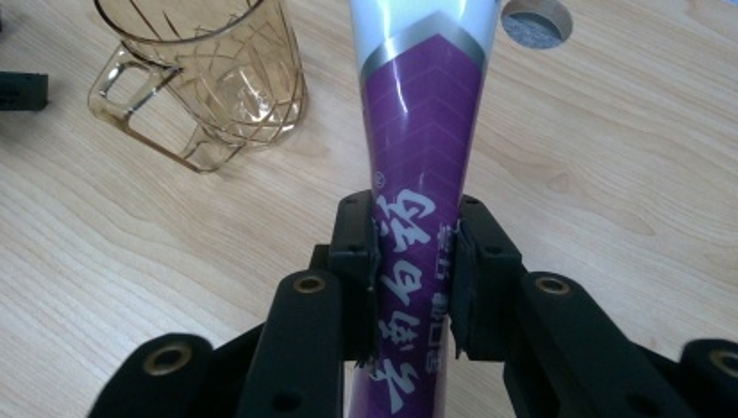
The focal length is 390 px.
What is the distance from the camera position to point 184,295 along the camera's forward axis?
21.7 cm

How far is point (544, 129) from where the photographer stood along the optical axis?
0.244 m

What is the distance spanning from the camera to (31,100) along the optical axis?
24.5 centimetres

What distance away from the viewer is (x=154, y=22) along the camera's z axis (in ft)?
0.645

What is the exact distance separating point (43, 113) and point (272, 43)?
19.3 centimetres

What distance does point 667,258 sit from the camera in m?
0.218

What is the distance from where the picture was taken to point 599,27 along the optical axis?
0.268 metres

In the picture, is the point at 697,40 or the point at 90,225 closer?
the point at 90,225

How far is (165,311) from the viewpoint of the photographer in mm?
215

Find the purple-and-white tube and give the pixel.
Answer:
(420, 172)

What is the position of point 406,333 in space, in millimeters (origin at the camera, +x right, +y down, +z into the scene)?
(8, 26, 83)

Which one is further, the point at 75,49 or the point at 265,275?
the point at 75,49

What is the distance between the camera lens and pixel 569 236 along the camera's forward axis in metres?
0.223

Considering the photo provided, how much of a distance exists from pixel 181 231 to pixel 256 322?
0.235ft

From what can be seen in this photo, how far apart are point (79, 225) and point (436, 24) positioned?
25.2 cm

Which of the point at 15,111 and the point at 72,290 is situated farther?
the point at 15,111

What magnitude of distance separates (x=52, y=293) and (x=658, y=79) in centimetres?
39.6

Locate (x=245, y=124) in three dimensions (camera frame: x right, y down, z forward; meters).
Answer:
(-0.068, -0.047, 0.213)
